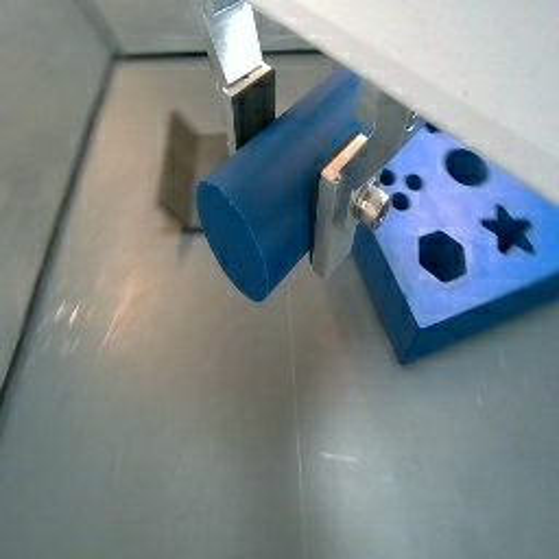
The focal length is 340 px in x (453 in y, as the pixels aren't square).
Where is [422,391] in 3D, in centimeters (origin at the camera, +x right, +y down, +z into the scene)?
(12.7, 7.2, 28.9)

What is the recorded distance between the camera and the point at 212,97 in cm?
47.9

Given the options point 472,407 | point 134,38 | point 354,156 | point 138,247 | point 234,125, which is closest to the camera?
point 354,156

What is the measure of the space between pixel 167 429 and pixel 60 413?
0.304ft

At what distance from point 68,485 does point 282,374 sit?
0.179m

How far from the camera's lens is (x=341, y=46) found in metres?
0.071

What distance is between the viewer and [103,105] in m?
0.474

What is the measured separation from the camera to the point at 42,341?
1.028ft

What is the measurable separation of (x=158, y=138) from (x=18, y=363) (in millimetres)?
251

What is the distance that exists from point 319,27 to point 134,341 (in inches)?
11.37

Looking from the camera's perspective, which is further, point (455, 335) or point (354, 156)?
point (455, 335)

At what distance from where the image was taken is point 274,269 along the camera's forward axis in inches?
4.57

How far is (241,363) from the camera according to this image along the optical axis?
30.2 cm

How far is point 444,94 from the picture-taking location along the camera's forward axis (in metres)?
0.061

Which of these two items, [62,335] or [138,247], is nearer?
[62,335]

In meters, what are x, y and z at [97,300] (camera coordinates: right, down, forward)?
(-0.173, 0.015, 0.333)

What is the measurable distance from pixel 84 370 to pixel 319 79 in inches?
16.32

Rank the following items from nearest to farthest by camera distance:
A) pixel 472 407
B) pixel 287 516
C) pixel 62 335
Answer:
pixel 287 516 → pixel 472 407 → pixel 62 335

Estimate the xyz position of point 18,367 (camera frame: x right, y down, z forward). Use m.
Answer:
(-0.228, 0.060, 0.302)

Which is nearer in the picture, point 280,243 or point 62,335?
point 280,243

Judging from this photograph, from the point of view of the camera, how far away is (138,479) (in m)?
0.261

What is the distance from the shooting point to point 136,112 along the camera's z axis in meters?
0.466

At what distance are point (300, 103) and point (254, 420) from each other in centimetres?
20.2
